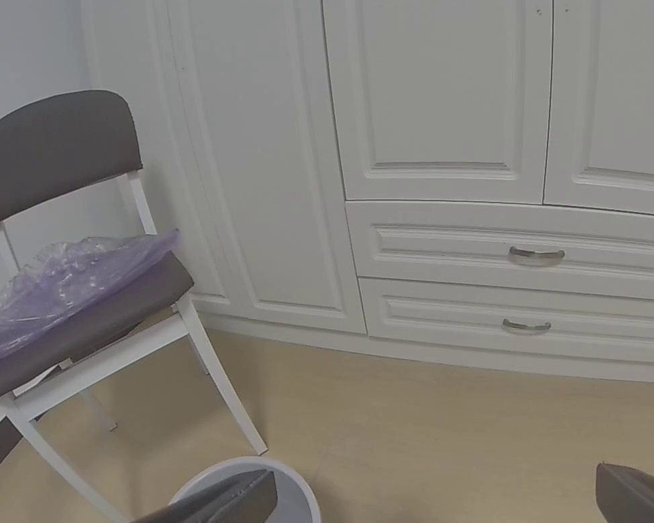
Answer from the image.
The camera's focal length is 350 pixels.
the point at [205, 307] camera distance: 1172 mm
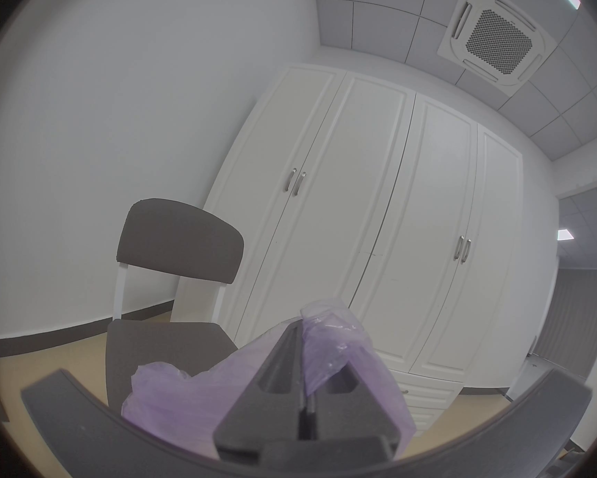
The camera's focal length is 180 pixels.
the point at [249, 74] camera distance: 880 mm
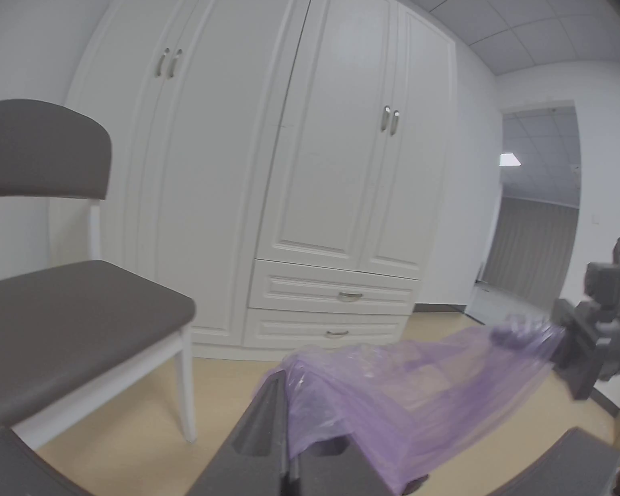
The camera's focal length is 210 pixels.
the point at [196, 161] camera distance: 556 mm
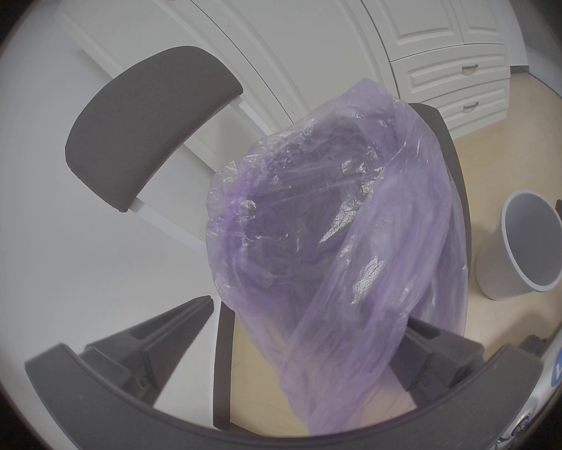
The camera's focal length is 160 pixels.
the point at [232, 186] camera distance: 250 mm
